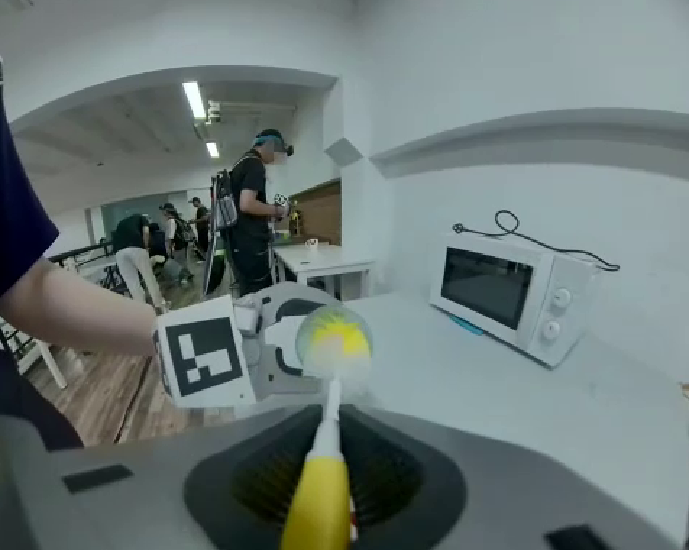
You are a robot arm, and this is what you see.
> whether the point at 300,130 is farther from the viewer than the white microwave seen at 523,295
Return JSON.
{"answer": true}
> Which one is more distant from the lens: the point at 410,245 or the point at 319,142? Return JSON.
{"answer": "point at 319,142"}
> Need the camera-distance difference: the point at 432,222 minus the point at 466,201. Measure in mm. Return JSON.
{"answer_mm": 221}
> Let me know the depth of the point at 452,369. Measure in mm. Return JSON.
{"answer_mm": 416}
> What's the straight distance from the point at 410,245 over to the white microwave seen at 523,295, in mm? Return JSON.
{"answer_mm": 1019}
